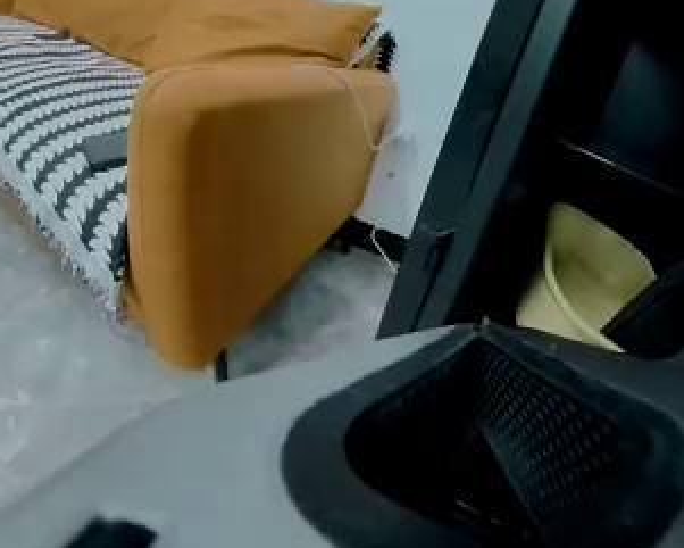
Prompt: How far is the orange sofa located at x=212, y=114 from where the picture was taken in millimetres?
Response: Around 317 millimetres.

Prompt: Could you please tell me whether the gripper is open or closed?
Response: It can't be clearly told

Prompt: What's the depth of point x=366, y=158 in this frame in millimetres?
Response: Around 822 millimetres.

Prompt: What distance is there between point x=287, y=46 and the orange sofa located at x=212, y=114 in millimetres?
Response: Around 410 millimetres.

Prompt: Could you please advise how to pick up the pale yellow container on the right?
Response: Grip it gently by its rim and lift it clear of the dark frame around it.

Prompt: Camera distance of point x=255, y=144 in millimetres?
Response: Around 399 millimetres.

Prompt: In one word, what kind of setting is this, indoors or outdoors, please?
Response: Indoors

